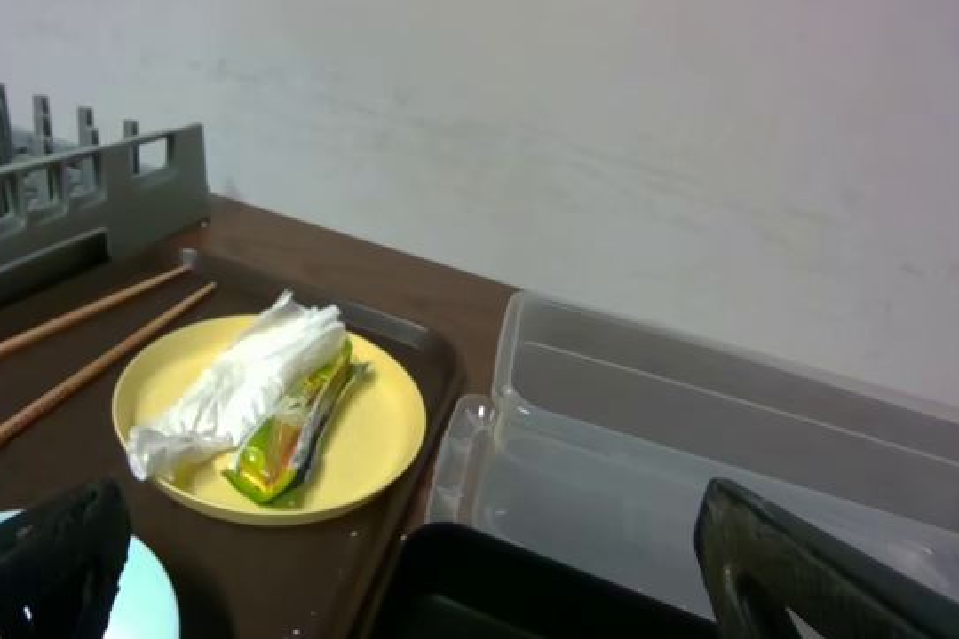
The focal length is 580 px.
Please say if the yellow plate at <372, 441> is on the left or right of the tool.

Left for the yellow plate at <372, 441>.

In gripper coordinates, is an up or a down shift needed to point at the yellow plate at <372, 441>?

It's down in the gripper's frame.

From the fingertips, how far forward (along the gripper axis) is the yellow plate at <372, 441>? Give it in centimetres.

The yellow plate at <372, 441> is 21.6 centimetres ahead.

